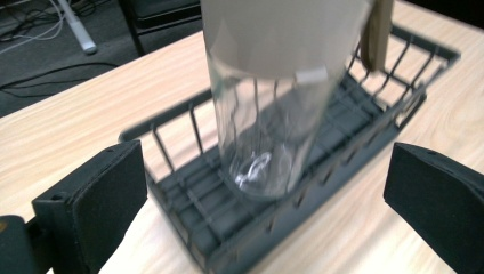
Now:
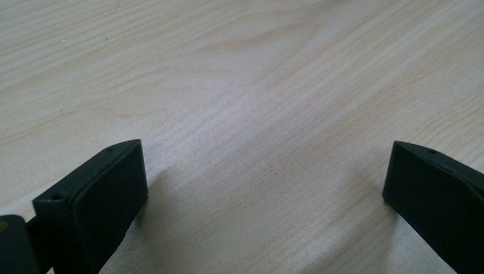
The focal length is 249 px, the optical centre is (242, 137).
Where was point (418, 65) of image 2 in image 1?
out of view
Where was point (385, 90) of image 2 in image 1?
out of view
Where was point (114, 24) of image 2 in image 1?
out of view
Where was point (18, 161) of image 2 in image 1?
out of view
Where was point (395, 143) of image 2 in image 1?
on the gripper
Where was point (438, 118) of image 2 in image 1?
out of view
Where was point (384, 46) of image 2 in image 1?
out of view
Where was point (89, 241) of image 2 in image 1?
on the gripper
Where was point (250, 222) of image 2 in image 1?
out of view
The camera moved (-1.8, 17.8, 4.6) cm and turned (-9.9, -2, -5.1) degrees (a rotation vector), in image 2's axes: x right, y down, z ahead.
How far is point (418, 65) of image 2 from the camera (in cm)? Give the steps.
Match in image 1: out of view, so can't triangulate
Depth ≈ 12.9 cm
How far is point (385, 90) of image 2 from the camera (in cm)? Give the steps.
Match in image 1: out of view, so can't triangulate
Depth ≈ 12.2 cm
